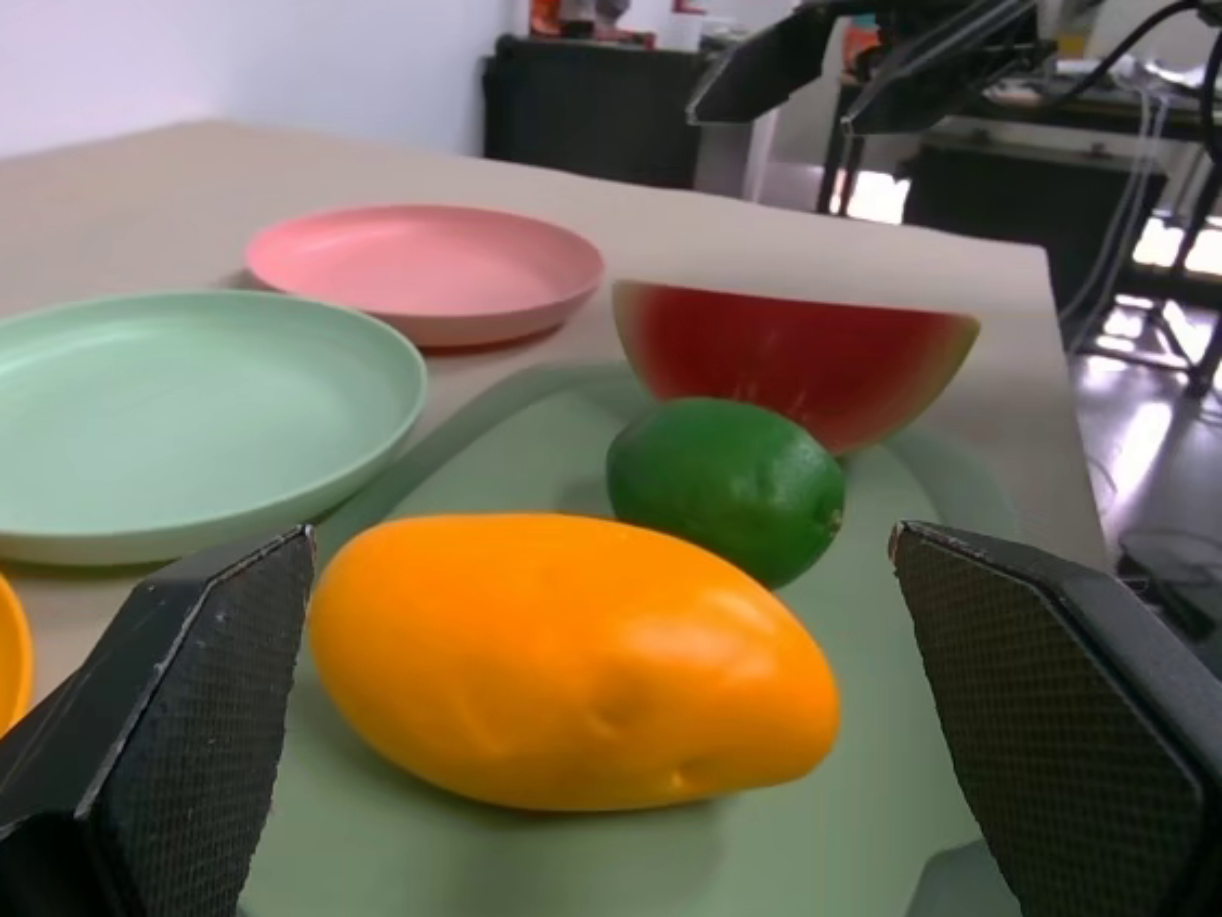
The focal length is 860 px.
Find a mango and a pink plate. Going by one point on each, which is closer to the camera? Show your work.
Mango: at (531, 660), depth ~ 15.3 cm
Pink plate: at (516, 267), depth ~ 50.3 cm
Depths: 15.3 < 50.3
Answer: mango
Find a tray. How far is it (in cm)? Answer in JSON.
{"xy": [401, 887], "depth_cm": 16.3}
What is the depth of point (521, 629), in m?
0.16
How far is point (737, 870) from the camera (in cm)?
17.0
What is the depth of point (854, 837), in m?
0.18
